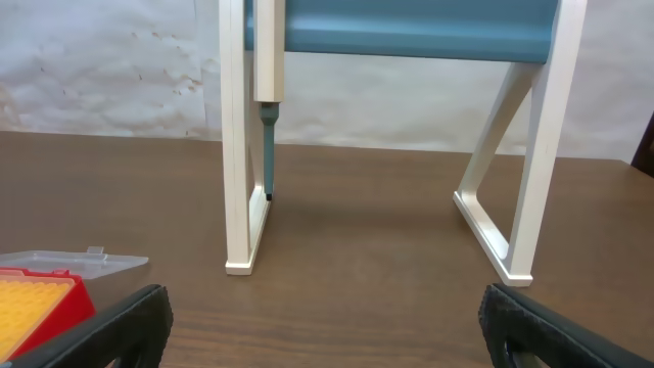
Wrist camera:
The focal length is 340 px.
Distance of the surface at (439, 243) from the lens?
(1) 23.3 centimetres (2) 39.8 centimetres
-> 2
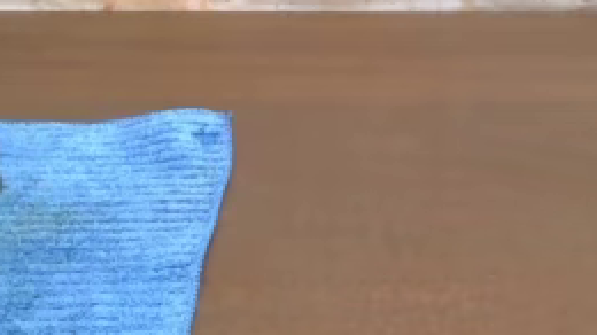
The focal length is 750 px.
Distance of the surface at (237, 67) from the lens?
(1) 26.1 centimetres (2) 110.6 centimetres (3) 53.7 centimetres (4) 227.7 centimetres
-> 3
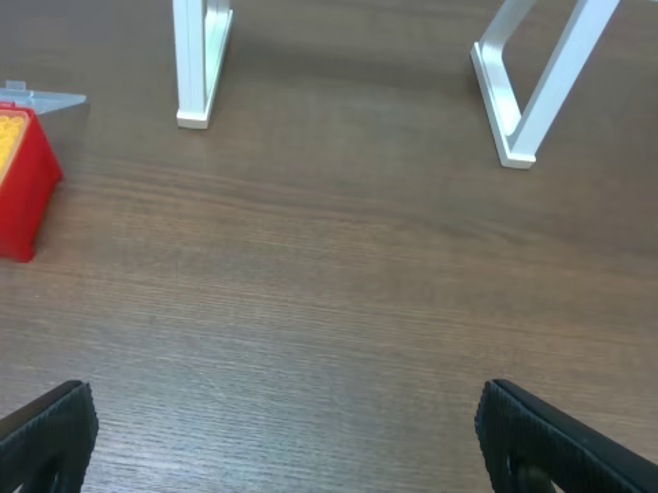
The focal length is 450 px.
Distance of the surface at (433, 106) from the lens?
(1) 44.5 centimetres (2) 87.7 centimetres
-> 1
